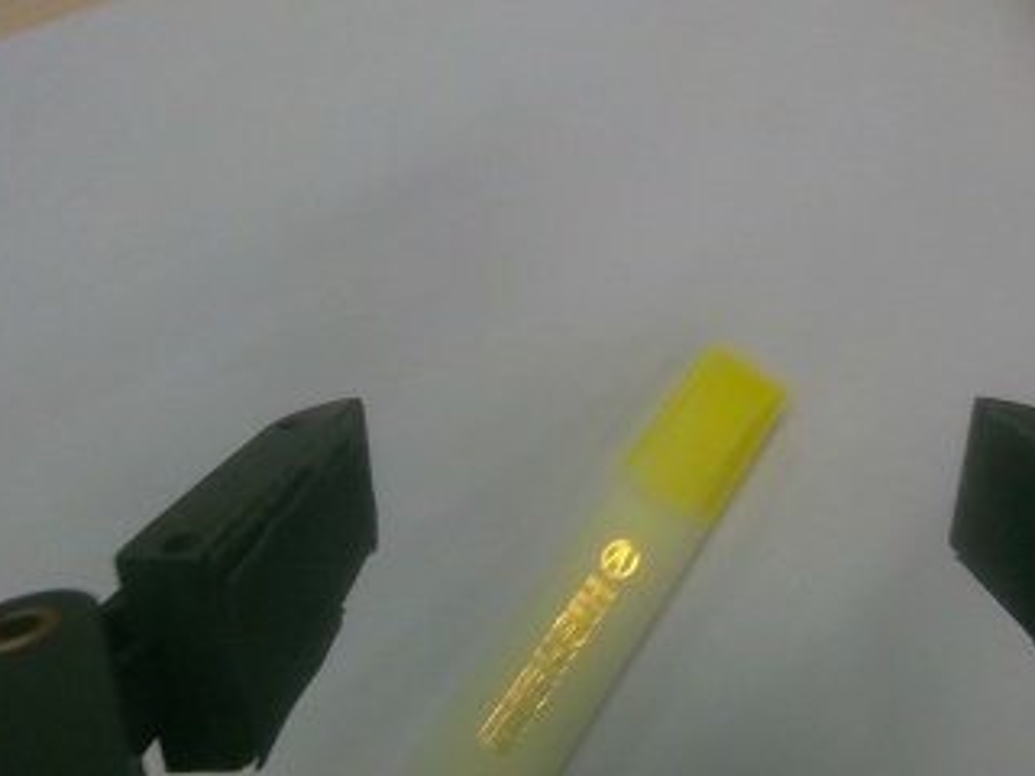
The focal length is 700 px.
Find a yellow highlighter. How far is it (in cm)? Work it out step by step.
Pixel: (519, 716)
Edge pixels: (565, 557), (652, 620)
Apparent size = √((652 − 565)² + (620 − 557)²) = 107 px
Actual size ≈ 2.3 cm
Distance = focal length × actual size / apparent size = 700 × 2.3 / 107 = 15.0 cm
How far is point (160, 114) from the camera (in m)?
0.20
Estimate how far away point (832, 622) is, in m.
0.15
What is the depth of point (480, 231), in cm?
19.3
